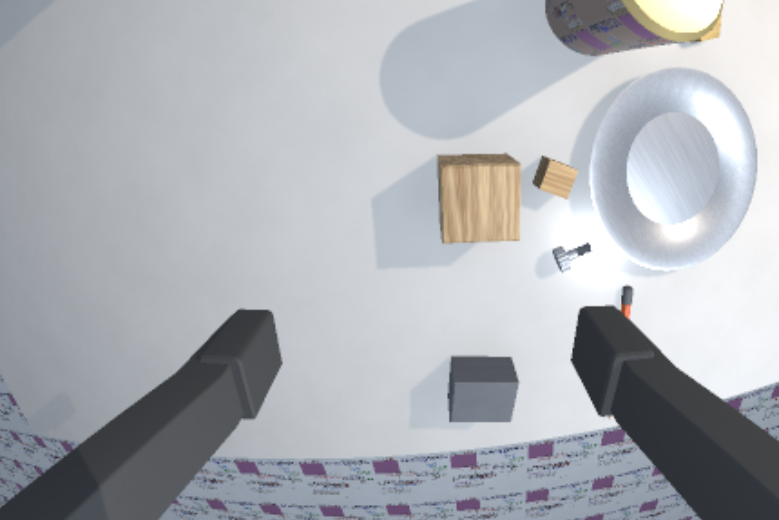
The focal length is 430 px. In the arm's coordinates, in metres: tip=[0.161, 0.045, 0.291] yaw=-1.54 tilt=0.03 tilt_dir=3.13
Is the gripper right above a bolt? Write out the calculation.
Bolt: at (567, 256)
Where the gripper would land: (424, 171)
Gap right in the image: about 0.107 m
Gap up in the image: about -0.061 m
Image right, in the arm's axes = (cos(yaw), sin(yaw)) = (cos(-1.54), sin(-1.54)) = (0.031, -1.000)
Image up, in the arm's axes = (-sin(yaw), cos(yaw)) = (1.000, 0.031)
Move = gap right * image right + gap up * image up = 0.107 * (0.031, -1.000) + (-0.061) * (1.000, 0.031) = (-0.058, -0.109) m
Goal = tip + move = (0.161, 0.045) + (-0.058, -0.109) = (0.103, -0.064) m
Distance to move = sqrt((-0.058)^2 + (-0.109)^2) = 0.123 m
Lined up (within 0.02 m)? 0.123 >= 0.02, so no
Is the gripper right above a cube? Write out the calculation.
Cube: at (555, 178)
Where the gripper would land: (424, 171)
Gap right in the image: about 0.089 m
Gap up in the image: about -0.001 m
Image right, in the arm's axes = (cos(yaw), sin(yaw)) = (cos(-1.54), sin(-1.54)) = (0.031, -1.000)
Image up, in the arm's axes = (-sin(yaw), cos(yaw)) = (1.000, 0.031)
Move = gap right * image right + gap up * image up = 0.089 * (0.031, -1.000) + (-0.001) * (1.000, 0.031) = (0.002, -0.089) m
Goal = tip + move = (0.161, 0.045) + (0.002, -0.089) = (0.163, -0.044) m
Distance to move = sqrt(0.002^2 + (-0.089)^2) = 0.089 m
Lined up (within 0.02 m)? 0.089 >= 0.02, so no
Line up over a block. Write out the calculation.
Block: at (479, 198)
Where the gripper would land: (424, 171)
Gap right in the image: about 0.033 m
Gap up in the image: about -0.009 m
Image right, in the arm's axes = (cos(yaw), sin(yaw)) = (cos(-1.54), sin(-1.54)) = (0.031, -1.000)
Image up, in the arm's axes = (-sin(yaw), cos(yaw)) = (1.000, 0.031)
Move = gap right * image right + gap up * image up = 0.033 * (0.031, -1.000) + (-0.009) * (1.000, 0.031) = (-0.008, -0.033) m
Goal = tip + move = (0.161, 0.045) + (-0.008, -0.033) = (0.153, 0.012) m
Distance to move = sqrt((-0.008)^2 + (-0.033)^2) = 0.034 m
Lined up to begin with (within 0.02 m)? 0.034 >= 0.02, so no
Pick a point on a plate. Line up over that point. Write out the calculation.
Plate: at (673, 167)
Where the gripper would land: (424, 171)
Gap right in the image: about 0.195 m
Gap up in the image: about 0.010 m
Image right, in the arm's axes = (cos(yaw), sin(yaw)) = (cos(-1.54), sin(-1.54)) = (0.031, -1.000)
Image up, in the arm's axes = (-sin(yaw), cos(yaw)) = (1.000, 0.031)
Move = gap right * image right + gap up * image up = 0.195 * (0.031, -1.000) + 0.010 * (1.000, 0.031) = (0.016, -0.195) m
Goal = tip + move = (0.161, 0.045) + (0.016, -0.195) = (0.177, -0.150) m
Distance to move = sqrt(0.016^2 + (-0.195)^2) = 0.196 m
Lined up to begin with (within 0.02 m)? 0.196 >= 0.02, so no
